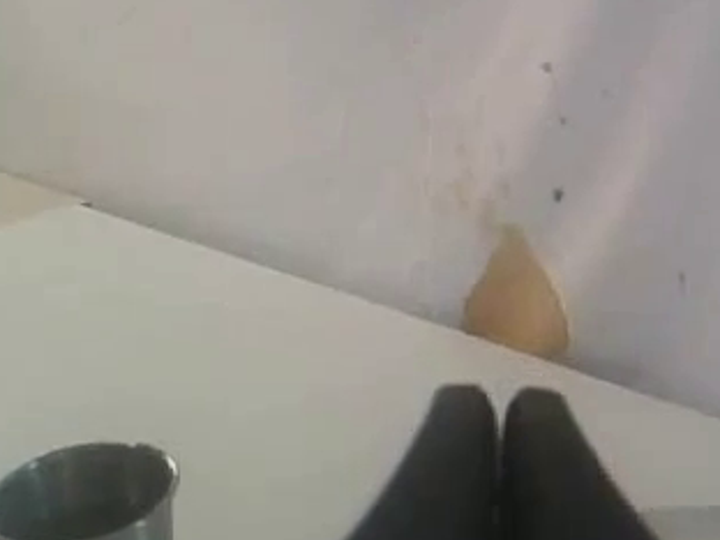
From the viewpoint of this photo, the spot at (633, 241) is 83.9 cm away.
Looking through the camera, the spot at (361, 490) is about 76.8 cm away.
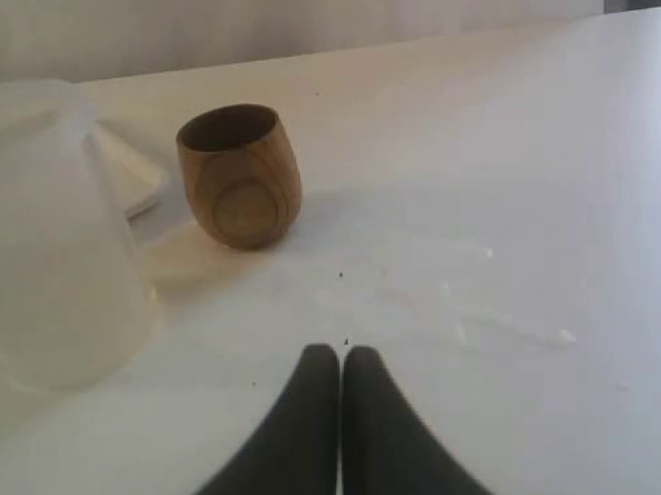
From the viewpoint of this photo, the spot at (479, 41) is 73.4 cm away.
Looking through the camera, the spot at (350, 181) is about 52.7 cm away.
